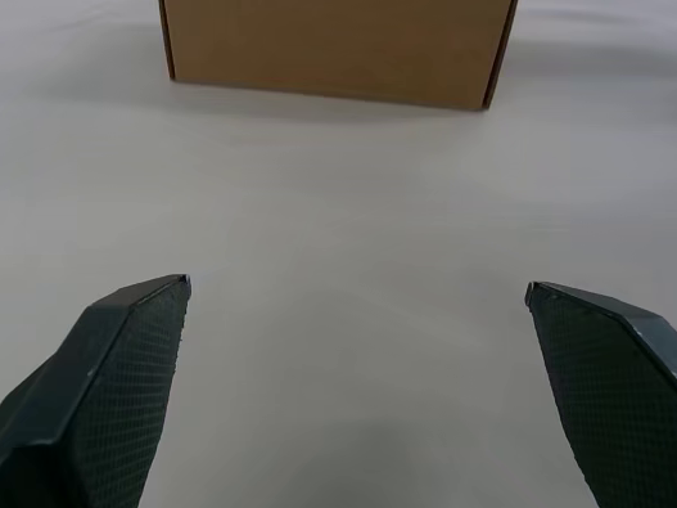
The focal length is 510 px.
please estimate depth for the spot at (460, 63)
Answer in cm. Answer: Along the camera's viewing axis, the spot at (460, 63) is 22.4 cm out.
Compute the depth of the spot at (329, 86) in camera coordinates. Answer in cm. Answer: From the lens, the spot at (329, 86) is about 23.5 cm away.
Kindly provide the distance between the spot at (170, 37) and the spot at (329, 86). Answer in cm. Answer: In the real scene, the spot at (170, 37) and the spot at (329, 86) are separated by 7.6 cm, point to point.
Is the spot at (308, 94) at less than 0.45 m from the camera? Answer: Yes
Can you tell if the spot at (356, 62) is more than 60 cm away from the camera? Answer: No
